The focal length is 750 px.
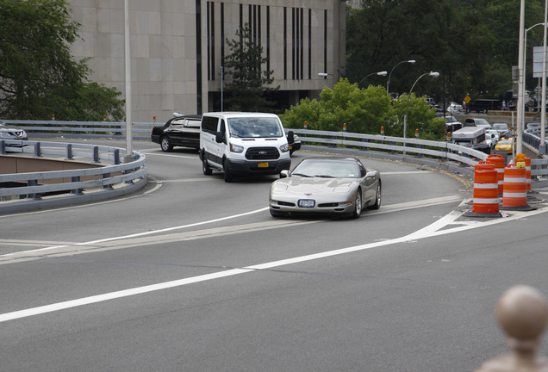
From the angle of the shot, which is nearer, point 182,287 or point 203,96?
point 182,287

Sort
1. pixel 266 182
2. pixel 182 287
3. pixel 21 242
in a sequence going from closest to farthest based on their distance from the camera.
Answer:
pixel 182 287 < pixel 21 242 < pixel 266 182

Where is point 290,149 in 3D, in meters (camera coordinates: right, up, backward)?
(0.77, 1.68, -34.31)

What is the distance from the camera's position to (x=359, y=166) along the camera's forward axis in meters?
17.2

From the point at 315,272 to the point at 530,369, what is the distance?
828 centimetres

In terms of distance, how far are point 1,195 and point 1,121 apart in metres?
26.0

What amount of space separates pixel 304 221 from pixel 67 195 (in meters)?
7.45

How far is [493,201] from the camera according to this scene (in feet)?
51.9

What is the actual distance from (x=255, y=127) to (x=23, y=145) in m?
12.6

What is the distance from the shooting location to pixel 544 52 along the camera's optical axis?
33562mm

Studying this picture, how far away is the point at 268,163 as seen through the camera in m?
24.4

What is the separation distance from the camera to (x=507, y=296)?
1.58m

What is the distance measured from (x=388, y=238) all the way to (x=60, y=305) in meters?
6.53

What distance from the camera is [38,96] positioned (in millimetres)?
51688

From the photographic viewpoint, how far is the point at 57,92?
52.7 metres

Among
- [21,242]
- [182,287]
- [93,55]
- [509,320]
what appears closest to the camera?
[509,320]

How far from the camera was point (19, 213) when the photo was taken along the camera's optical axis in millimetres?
17391

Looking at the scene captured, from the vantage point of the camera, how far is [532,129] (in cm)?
6694

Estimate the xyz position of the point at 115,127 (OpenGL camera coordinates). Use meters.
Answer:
(-10.79, 4.03, -51.16)

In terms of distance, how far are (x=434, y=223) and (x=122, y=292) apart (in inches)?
319

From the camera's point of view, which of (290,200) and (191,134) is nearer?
(290,200)

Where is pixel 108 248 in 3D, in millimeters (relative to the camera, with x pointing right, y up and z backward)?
(-2656, -1000, -12000)

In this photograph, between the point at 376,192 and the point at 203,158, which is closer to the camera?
the point at 376,192
